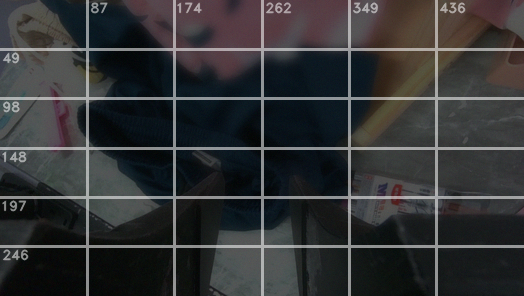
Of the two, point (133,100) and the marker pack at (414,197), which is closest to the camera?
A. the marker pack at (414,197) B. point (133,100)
A. the marker pack at (414,197)
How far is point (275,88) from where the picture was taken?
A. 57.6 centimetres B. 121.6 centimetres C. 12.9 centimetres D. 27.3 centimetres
D. 27.3 centimetres
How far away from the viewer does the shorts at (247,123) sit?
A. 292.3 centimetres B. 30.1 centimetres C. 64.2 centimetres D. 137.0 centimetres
B. 30.1 centimetres
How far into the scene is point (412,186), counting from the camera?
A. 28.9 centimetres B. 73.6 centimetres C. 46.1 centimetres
A. 28.9 centimetres
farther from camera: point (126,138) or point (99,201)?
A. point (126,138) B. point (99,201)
B. point (99,201)
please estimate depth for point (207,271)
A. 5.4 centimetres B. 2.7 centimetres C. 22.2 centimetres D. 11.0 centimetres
D. 11.0 centimetres
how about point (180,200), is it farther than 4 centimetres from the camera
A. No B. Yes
B. Yes
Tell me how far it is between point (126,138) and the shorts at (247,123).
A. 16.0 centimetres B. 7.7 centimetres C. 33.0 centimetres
A. 16.0 centimetres
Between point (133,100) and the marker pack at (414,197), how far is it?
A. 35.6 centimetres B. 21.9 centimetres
A. 35.6 centimetres
